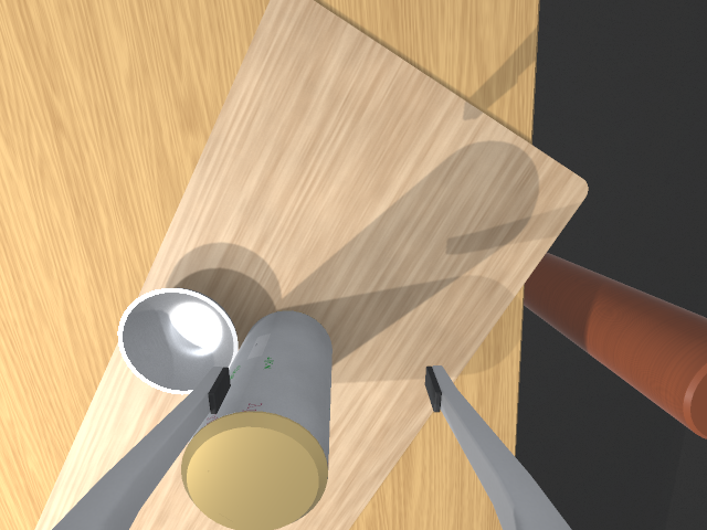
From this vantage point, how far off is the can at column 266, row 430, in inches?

Roughly 6.0 in

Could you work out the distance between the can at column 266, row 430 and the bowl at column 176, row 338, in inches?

Roughly 5.9 in

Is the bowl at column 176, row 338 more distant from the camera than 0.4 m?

No

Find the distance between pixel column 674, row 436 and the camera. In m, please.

Roughly 1.389 m

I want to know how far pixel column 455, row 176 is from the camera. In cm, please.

Roughly 24.7 cm

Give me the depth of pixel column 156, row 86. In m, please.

Roughly 0.228 m

